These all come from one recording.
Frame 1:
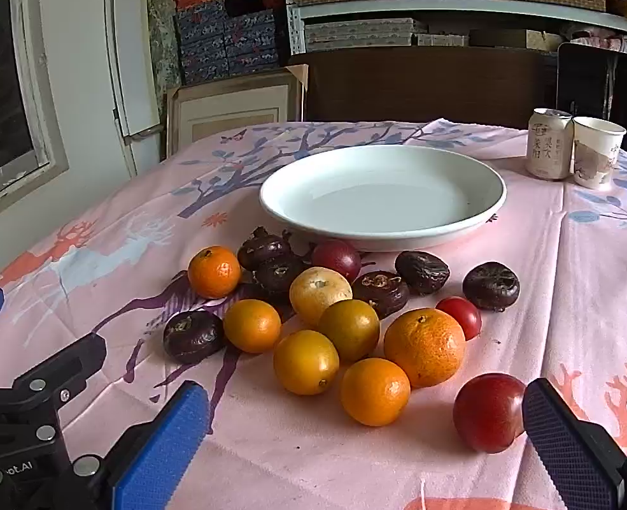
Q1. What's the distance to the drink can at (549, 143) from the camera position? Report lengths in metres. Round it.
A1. roughly 0.42 meters

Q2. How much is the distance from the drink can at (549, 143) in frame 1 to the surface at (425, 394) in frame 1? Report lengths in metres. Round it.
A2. roughly 0.39 meters

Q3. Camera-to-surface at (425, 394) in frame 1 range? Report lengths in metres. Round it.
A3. roughly 0.20 meters

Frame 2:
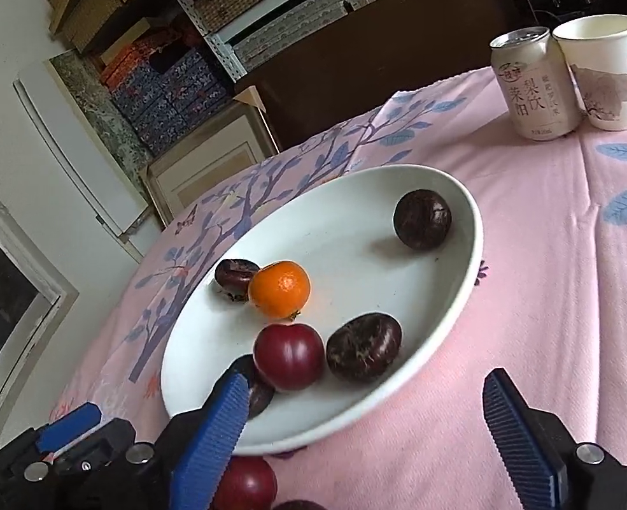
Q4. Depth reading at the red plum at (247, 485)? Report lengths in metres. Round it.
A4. roughly 0.17 meters

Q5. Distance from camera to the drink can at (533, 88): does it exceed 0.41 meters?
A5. no

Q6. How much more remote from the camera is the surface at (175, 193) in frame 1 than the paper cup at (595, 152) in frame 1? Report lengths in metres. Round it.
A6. roughly 0.17 meters

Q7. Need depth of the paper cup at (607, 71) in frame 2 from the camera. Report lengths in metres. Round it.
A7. roughly 0.20 meters

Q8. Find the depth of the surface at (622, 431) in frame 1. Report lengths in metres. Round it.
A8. roughly 0.15 meters

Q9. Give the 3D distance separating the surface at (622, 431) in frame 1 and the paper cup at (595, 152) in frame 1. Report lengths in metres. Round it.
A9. roughly 0.37 meters

